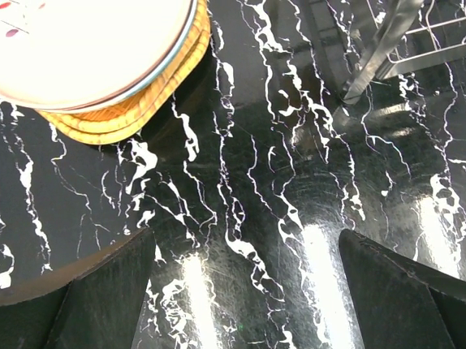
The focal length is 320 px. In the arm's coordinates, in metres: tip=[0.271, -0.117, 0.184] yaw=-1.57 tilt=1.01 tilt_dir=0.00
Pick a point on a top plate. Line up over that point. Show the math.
Top plate: pixel (69, 53)
Where the gripper would land: (251, 241)
Gap right in the picture ≈ -0.148 m
Gap up in the picture ≈ 0.148 m
Picture right, in the arm's axes = (cos(yaw), sin(yaw)) = (cos(-1.57), sin(-1.57)) = (0.001, -1.000)
Picture up, in the arm's axes = (-sin(yaw), cos(yaw)) = (1.000, 0.001)
Move = gap right × picture right + gap up × picture up = -0.148 × (0.001, -1.000) + 0.148 × (1.000, 0.001) = (0.148, 0.148) m
Goal = tip + move = (0.271, -0.117) + (0.148, 0.148) = (0.419, 0.031) m
Distance to move = √(0.148² + 0.148²) = 0.209 m
Lined up already (within 0.02 m)? 0.209 ≥ 0.02, so no
